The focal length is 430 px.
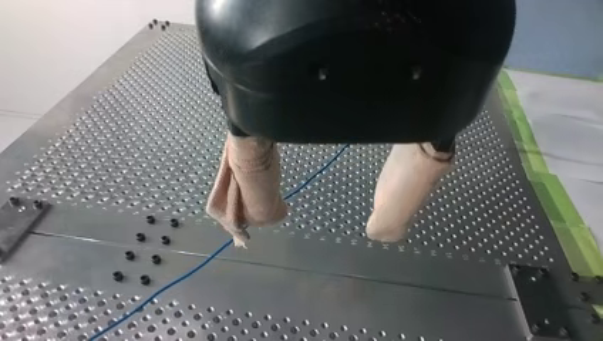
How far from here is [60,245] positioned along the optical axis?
502 mm

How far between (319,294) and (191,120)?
1.324ft

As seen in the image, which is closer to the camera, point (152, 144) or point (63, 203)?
point (63, 203)

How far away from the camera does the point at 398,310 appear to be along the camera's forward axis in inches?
18.58

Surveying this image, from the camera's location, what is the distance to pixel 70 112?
2.353 feet

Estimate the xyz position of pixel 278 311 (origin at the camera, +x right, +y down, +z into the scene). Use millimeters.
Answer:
(-30, 135, 456)

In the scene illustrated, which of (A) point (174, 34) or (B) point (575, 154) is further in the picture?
(A) point (174, 34)

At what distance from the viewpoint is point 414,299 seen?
1.591 feet

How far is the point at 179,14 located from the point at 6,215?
3.625ft

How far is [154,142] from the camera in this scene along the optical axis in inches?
26.51

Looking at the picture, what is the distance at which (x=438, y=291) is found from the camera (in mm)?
497

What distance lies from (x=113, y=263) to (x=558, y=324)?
1.625 feet

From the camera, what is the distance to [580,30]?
1.183 meters

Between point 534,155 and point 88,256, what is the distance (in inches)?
27.24

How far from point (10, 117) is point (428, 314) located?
6.814 ft

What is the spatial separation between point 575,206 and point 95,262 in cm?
65.4

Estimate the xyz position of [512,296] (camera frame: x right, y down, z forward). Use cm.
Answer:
(23.8, 13.0, 50.1)

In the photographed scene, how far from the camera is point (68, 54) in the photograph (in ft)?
5.494

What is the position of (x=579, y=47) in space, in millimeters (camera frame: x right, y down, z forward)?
(715, -357, 1132)

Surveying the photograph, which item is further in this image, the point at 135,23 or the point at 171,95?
the point at 135,23

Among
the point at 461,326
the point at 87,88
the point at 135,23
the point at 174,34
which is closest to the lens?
the point at 461,326

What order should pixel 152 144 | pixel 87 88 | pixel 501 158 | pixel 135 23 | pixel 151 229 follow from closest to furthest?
pixel 151 229
pixel 152 144
pixel 501 158
pixel 87 88
pixel 135 23

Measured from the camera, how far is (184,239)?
524 millimetres
